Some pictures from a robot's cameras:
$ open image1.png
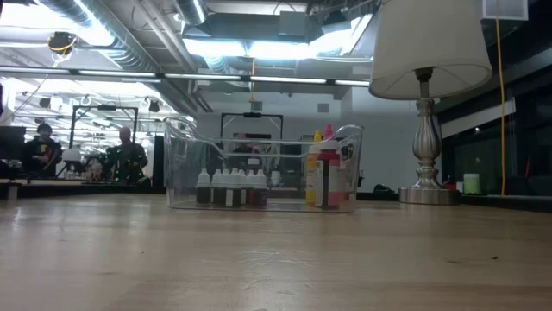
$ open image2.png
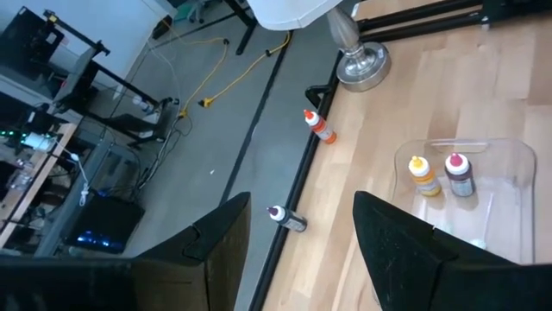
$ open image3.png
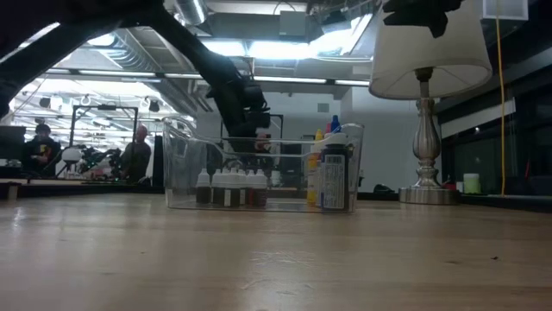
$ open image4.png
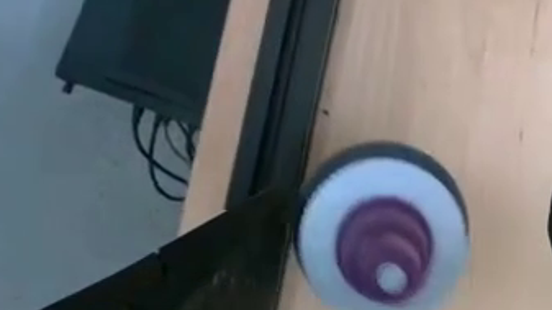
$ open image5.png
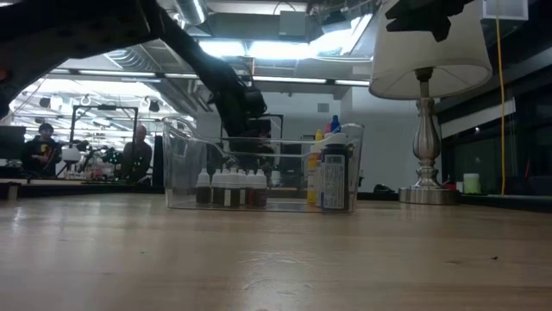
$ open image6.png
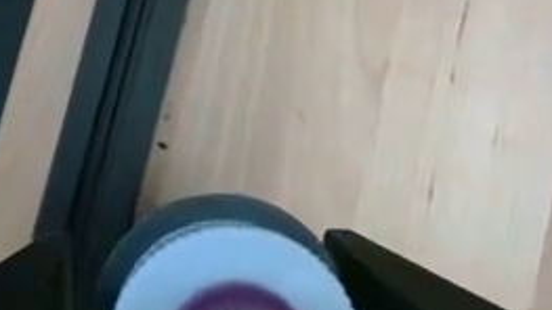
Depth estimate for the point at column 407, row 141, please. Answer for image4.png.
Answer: 0.18 meters
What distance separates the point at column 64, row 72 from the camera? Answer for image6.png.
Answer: 0.15 meters
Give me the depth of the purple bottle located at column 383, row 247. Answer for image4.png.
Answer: 0.08 meters
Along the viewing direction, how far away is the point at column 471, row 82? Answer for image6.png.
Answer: 0.18 meters
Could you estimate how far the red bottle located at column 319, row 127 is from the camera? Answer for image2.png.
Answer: 0.62 meters
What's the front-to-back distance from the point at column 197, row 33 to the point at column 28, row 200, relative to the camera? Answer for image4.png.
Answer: 0.54 meters
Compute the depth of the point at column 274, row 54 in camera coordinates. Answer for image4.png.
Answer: 0.16 meters
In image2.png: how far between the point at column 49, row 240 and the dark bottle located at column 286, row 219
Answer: 2.90 meters
